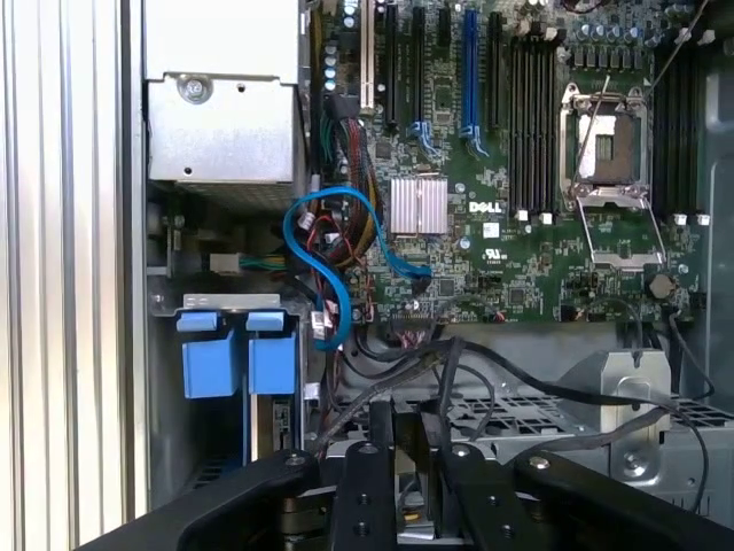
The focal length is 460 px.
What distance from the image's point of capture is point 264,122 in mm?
201

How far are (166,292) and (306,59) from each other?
138mm

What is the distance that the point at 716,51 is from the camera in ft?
1.202

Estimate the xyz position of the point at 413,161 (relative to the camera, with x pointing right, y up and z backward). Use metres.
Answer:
(0.037, 0.093, -0.353)

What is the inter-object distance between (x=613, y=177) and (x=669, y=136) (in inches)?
2.37

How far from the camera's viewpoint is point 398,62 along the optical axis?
1.133ft

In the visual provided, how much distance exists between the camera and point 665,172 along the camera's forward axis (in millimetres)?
373

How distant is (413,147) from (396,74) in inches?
2.20

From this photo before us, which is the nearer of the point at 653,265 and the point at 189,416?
the point at 189,416

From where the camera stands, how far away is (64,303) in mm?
345

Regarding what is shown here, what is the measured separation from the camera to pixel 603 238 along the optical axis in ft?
1.227

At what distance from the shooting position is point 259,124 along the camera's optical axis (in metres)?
0.200

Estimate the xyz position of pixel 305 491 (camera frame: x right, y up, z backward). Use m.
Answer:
(-0.015, -0.050, -0.109)

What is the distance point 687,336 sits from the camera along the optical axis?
0.386 metres

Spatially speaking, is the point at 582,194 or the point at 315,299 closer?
the point at 315,299

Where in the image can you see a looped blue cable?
(326,271)

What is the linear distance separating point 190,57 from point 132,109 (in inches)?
1.32

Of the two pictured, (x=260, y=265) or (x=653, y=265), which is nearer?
(x=260, y=265)
